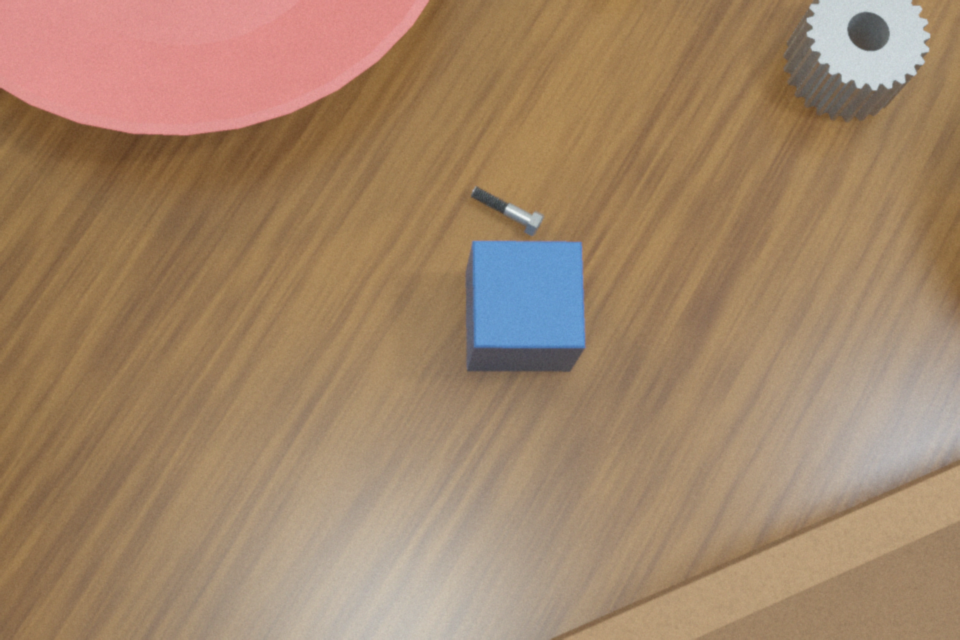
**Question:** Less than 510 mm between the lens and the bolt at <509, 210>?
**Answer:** Yep

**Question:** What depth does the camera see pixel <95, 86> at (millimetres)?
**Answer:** 377

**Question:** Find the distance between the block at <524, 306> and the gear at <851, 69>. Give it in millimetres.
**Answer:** 116

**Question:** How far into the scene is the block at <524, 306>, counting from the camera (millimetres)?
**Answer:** 358

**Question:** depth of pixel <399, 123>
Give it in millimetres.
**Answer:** 399

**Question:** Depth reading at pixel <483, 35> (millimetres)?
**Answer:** 408

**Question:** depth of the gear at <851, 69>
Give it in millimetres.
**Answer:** 388

